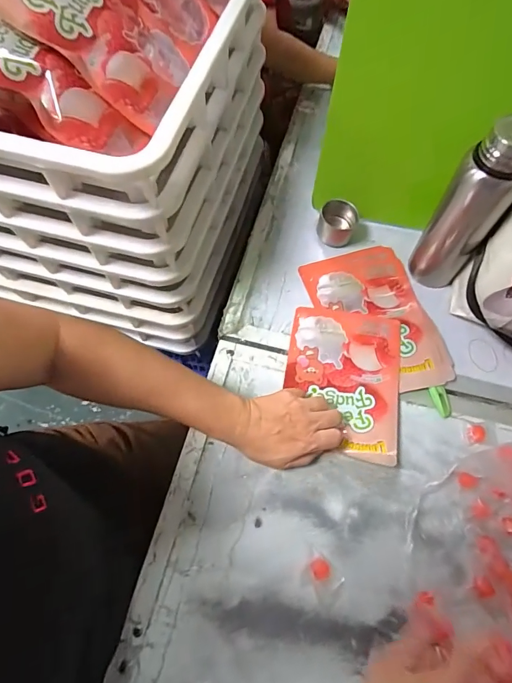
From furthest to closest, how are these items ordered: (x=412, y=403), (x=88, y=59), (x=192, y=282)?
1. (x=192, y=282)
2. (x=412, y=403)
3. (x=88, y=59)

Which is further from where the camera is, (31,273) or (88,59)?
(31,273)

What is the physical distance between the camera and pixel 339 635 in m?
0.420

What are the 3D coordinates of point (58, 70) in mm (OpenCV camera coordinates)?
(-193, -266, 384)

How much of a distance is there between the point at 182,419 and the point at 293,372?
0.183 m

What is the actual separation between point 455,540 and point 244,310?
15.94 inches

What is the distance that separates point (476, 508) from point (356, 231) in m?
0.457

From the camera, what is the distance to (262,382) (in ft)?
1.798

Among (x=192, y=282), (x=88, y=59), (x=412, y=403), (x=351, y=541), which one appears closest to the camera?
(x=88, y=59)

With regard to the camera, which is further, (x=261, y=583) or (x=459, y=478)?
(x=459, y=478)

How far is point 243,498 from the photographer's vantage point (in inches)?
19.03

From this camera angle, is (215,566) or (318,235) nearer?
(215,566)

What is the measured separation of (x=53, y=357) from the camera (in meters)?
0.357

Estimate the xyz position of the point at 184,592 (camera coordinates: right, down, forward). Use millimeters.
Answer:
(-77, 274, 440)

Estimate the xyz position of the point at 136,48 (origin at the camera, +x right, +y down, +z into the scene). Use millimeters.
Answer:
(-131, -323, 426)

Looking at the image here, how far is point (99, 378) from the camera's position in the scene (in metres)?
0.386

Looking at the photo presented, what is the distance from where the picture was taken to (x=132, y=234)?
1.588ft

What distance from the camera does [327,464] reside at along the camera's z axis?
495 mm

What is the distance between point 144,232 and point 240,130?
0.293 meters

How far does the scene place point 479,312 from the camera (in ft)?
1.798

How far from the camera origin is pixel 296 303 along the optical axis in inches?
23.32

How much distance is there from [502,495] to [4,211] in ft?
2.315

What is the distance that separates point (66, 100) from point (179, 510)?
0.460 metres
